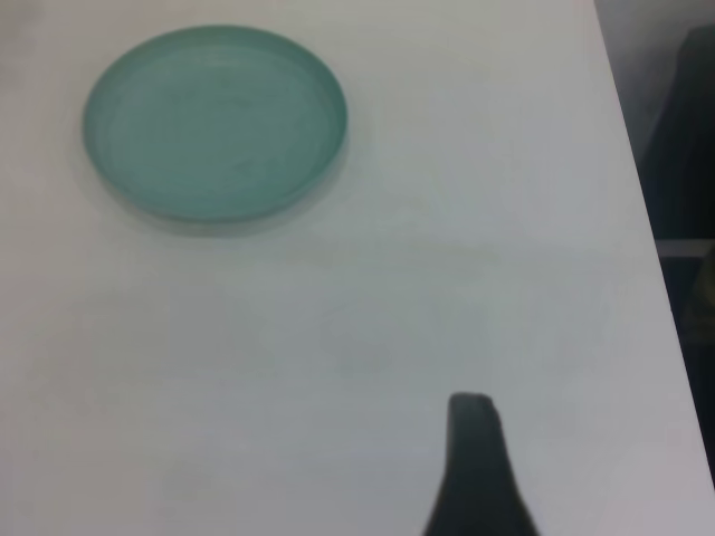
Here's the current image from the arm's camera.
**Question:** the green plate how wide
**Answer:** around 0.208 m

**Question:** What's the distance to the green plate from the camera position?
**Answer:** around 0.561 m

